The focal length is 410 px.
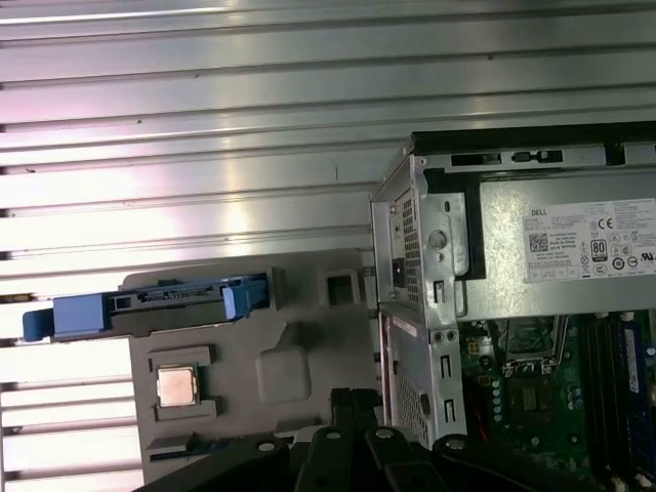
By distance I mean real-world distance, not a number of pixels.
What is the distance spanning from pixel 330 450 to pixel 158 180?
341 millimetres

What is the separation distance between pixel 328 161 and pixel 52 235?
0.875 feet

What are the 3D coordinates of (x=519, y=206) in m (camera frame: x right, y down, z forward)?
(0.107, -0.024, 0.223)

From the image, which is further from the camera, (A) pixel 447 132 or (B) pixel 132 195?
(B) pixel 132 195

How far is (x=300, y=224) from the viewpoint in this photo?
0.38 metres

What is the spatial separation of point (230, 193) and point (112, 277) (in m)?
0.13

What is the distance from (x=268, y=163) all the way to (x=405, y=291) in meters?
0.17

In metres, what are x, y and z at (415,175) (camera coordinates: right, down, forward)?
(0.047, -0.039, 0.214)

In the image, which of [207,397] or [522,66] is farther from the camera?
[522,66]

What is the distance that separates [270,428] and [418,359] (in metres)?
0.20

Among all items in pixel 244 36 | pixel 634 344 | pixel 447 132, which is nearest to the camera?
pixel 447 132

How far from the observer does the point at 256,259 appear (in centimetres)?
37.7

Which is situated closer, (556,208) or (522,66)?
(556,208)

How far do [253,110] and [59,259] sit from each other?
22.9 cm

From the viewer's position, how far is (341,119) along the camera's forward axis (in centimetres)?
38.7

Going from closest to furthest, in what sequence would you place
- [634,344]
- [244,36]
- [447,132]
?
[447,132]
[634,344]
[244,36]

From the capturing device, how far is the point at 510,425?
35.8cm

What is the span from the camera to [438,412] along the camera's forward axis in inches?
7.99

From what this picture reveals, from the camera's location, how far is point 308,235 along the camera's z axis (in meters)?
0.38

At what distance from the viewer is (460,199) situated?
211mm

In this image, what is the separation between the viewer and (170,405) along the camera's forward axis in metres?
0.35

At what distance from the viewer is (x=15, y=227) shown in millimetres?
375

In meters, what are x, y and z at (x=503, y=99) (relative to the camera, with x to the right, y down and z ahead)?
(0.173, -0.146, 0.392)
